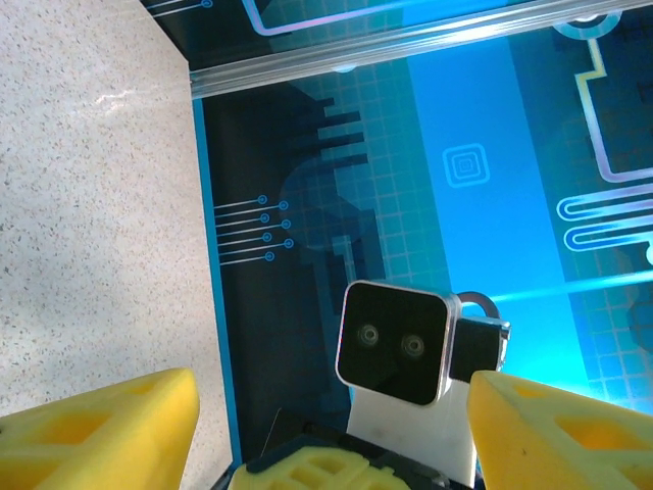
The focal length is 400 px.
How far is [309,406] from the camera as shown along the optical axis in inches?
27.52

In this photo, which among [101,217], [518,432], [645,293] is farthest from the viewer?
[645,293]

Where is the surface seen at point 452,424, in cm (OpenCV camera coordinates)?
(4.6, 6.6, 14.4)

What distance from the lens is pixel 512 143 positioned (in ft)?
2.36

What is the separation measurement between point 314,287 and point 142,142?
0.37 m

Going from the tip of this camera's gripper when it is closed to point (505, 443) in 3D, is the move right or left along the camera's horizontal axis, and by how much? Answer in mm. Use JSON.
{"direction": "right", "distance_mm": 33}

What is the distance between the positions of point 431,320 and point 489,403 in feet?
0.20

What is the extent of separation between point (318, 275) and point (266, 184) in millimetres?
202

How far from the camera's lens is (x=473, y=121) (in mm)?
734

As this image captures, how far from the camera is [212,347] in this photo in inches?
24.93

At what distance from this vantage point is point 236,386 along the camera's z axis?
0.72 metres

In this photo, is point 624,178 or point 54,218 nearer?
point 54,218

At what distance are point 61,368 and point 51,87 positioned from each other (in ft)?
0.83

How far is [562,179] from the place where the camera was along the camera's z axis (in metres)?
0.70

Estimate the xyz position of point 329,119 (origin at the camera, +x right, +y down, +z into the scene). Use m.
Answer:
(0.005, -0.241, 0.768)

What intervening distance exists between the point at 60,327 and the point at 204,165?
0.49 m

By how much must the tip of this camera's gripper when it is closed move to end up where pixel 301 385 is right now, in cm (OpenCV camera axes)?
(-4.6, 21.6, 61.3)

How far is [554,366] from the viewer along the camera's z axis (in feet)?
2.16

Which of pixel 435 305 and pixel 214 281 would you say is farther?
pixel 214 281

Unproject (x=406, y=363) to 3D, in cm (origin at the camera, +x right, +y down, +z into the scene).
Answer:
(2.9, 4.4, 14.5)

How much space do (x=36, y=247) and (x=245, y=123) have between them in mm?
534

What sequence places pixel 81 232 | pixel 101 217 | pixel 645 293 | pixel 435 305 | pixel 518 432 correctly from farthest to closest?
1. pixel 645 293
2. pixel 101 217
3. pixel 81 232
4. pixel 435 305
5. pixel 518 432

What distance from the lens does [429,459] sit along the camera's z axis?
0.14 m

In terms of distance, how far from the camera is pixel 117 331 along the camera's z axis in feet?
1.33

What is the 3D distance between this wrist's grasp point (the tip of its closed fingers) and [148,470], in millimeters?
41

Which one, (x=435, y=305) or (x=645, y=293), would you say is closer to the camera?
(x=435, y=305)

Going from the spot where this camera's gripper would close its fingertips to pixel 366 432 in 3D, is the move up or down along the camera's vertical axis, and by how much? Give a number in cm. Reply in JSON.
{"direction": "down", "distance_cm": 3.9}
